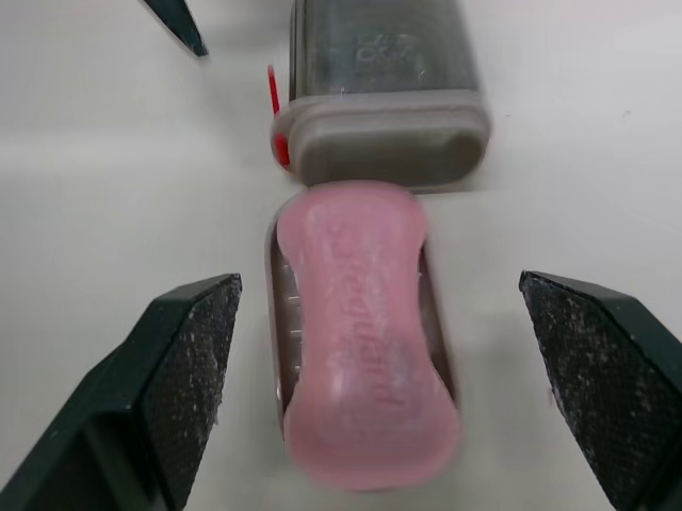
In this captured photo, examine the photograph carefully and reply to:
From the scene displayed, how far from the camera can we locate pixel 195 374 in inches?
2.83

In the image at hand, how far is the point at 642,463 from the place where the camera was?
0.06m

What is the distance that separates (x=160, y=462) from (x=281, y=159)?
9.6cm

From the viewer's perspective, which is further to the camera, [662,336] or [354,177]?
[354,177]

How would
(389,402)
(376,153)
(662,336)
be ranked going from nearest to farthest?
(662,336), (389,402), (376,153)

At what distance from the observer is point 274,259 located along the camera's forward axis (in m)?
0.13

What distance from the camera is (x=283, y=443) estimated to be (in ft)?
0.32

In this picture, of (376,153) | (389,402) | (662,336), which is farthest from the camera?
(376,153)

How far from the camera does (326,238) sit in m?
0.11

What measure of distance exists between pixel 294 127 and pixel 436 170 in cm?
4.5

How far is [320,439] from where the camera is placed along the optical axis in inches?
3.45

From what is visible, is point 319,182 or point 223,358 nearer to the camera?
point 223,358

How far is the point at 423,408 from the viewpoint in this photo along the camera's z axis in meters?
0.09

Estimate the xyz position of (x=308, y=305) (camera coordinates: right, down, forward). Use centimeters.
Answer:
(-0.8, 1.2, 10.1)

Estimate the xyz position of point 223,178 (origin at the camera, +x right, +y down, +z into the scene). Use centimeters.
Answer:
(-4.2, -2.8, 14.7)

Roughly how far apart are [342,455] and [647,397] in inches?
2.20

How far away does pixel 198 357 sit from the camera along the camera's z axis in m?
0.07

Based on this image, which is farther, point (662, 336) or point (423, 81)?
point (423, 81)

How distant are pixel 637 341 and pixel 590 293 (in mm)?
15

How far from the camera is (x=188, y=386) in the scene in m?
0.07

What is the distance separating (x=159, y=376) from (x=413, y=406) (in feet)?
0.17

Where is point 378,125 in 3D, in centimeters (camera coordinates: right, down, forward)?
(1.0, -3.8, 12.0)

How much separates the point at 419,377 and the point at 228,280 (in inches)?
2.00
